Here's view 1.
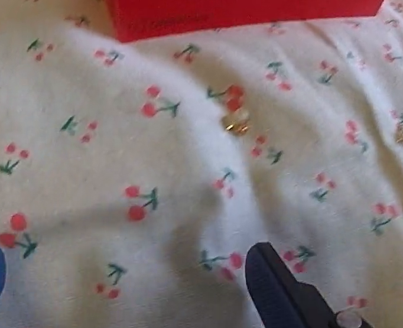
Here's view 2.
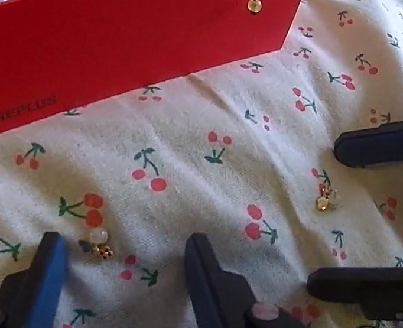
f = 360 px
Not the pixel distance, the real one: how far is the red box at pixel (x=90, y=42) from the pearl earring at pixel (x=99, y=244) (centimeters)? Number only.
7.0
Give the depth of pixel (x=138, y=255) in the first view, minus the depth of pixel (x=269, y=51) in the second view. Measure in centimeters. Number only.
-6.9
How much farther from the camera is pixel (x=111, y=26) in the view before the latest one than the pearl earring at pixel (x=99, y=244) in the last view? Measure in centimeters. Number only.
4.8
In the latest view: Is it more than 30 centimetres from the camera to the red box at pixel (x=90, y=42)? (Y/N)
N
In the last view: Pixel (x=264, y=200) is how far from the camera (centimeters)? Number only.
13.9
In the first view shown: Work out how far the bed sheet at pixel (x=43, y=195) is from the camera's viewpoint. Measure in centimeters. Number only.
12.5
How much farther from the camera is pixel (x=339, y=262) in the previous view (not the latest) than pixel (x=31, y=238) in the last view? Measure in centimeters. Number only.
3.2
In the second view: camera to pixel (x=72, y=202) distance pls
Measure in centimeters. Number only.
11.8
